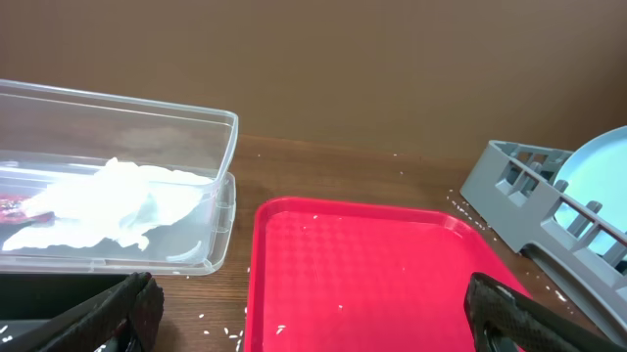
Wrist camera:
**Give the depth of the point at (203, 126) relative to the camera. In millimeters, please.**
409 mm from the camera.

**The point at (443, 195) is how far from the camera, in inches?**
Approximately 21.1 in.

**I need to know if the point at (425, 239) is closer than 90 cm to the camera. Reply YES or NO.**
YES

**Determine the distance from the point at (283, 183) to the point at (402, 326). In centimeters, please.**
Roughly 26.0 cm in a straight line.

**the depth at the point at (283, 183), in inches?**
Estimated at 18.9 in.

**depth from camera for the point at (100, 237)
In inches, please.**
Depth: 11.3 in.

